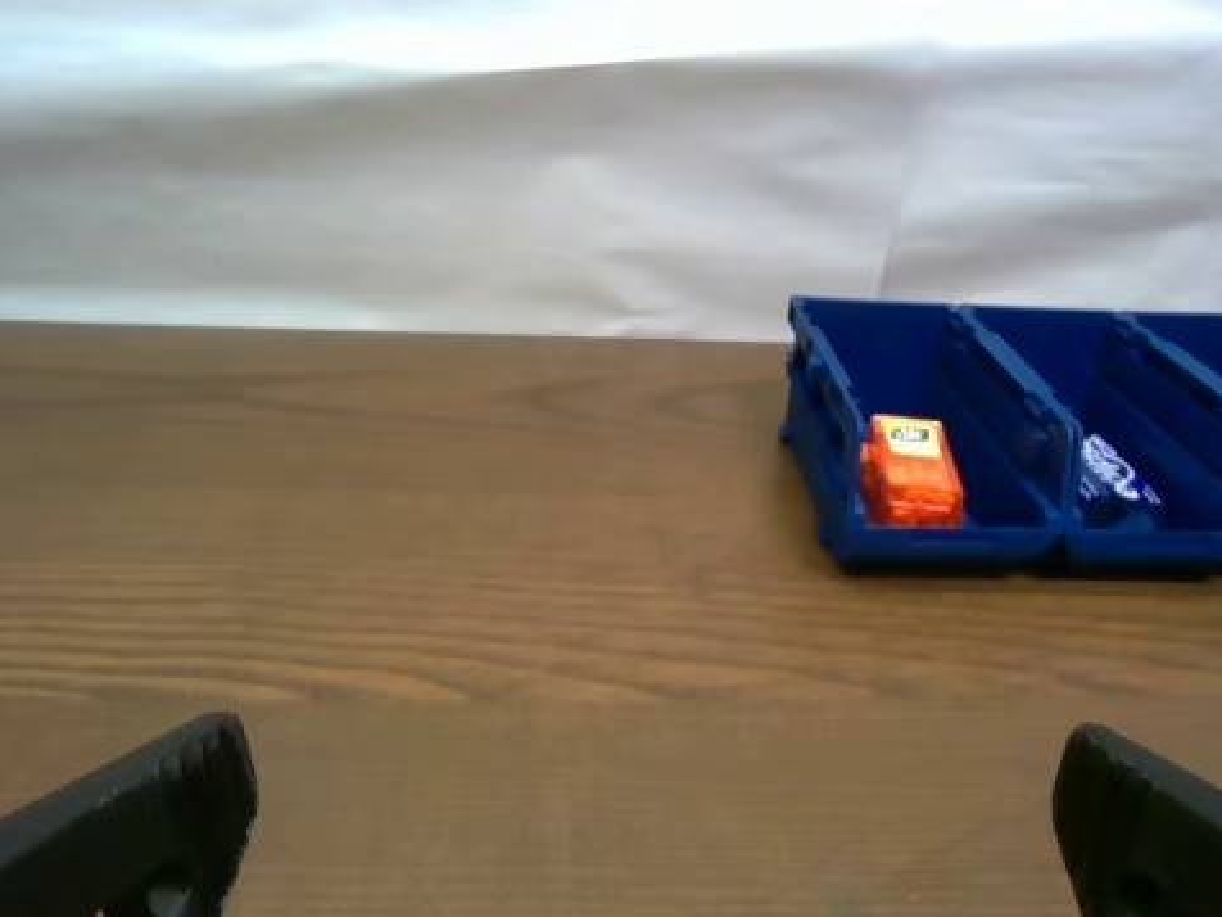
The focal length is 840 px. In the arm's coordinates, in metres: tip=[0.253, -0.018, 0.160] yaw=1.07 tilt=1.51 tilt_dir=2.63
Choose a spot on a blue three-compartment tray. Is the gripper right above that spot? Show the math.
Blue three-compartment tray: pixel (1041, 517)
Going straight down, the gripper lands: below the image
Offset right in the image ≈ 0.174 m
Offset up in the image ≈ 0.256 m
Image right, in the arm's axes = (cos(yaw), sin(yaw)) = (cos(1.07), sin(1.07)) = (0.480, 0.877)
Image up, in the arm's axes = (-sin(yaw), cos(yaw)) = (-0.877, 0.480)
Move = offset right · image right + offset up · image up = 0.174 · (0.480, 0.877) + 0.256 · (-0.877, 0.480) = (-0.141, 0.275) m
New position = tip + move = (0.253, -0.018) + (-0.141, 0.275) = (0.112, 0.257) m
Distance to move = √((-0.141)² + 0.275²) = 0.309 m
Lined up (within 0.02 m)? 0.309 ≥ 0.02, so no
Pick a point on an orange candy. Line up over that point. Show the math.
Orange candy: pixel (910, 468)
Going straight down, the gripper lands: below the image
Offset right in the image ≈ 0.120 m
Offset up in the image ≈ 0.282 m
Image right, in the arm's axes = (cos(yaw), sin(yaw)) = (cos(1.07), sin(1.07)) = (0.480, 0.877)
Image up, in the arm's axes = (-sin(yaw), cos(yaw)) = (-0.877, 0.480)
Move = offset right · image right + offset up · image up = 0.120 · (0.480, 0.877) + 0.282 · (-0.877, 0.480) = (-0.190, 0.241) m
New position = tip + move = (0.253, -0.018) + (-0.190, 0.241) = (0.063, 0.223) m
Distance to move = √((-0.190)² + 0.241²) = 0.307 m
Lined up before moving (within 0.02 m)? 0.307 ≥ 0.02, so no
